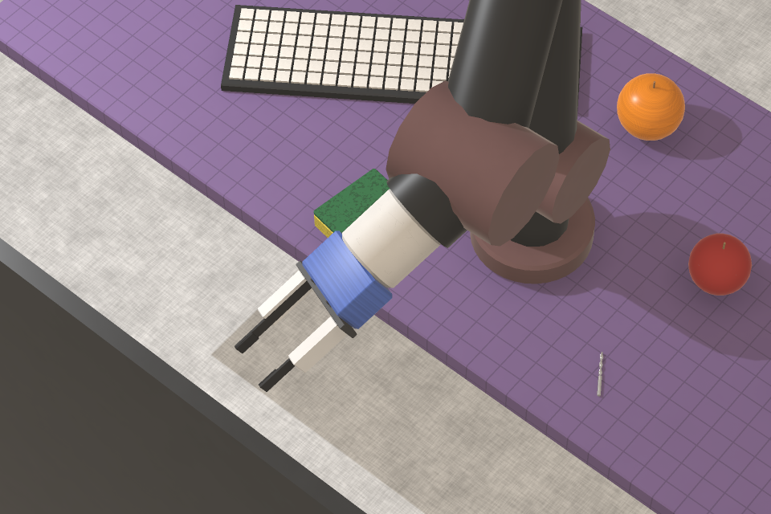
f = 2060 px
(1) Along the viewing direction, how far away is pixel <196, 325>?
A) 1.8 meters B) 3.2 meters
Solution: B
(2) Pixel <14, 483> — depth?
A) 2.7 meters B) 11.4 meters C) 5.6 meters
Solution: A
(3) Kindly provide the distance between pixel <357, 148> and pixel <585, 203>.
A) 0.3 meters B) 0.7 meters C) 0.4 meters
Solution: A
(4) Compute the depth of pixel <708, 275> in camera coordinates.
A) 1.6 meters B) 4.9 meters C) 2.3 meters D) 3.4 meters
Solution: C
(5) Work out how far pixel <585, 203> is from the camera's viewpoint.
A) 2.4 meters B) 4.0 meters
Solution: A
